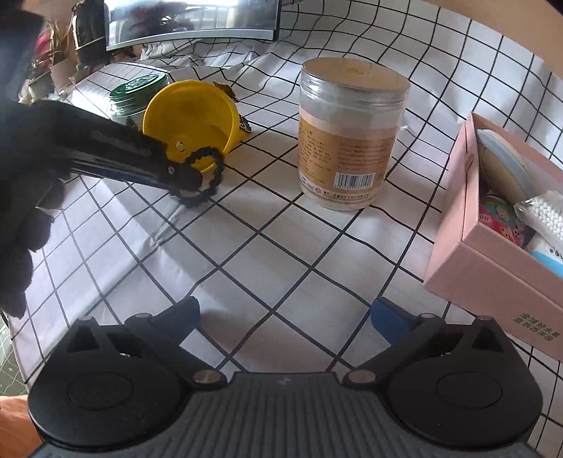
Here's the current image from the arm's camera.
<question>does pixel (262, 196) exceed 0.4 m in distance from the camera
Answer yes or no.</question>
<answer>no</answer>
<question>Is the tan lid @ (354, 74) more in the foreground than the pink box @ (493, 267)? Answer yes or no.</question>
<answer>no</answer>
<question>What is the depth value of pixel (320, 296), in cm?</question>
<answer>15.8 cm</answer>
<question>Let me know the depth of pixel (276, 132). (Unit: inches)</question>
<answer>10.8 in</answer>
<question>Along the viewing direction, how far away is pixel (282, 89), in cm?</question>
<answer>34.5 cm</answer>
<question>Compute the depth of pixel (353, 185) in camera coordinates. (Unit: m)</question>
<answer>0.181 m</answer>
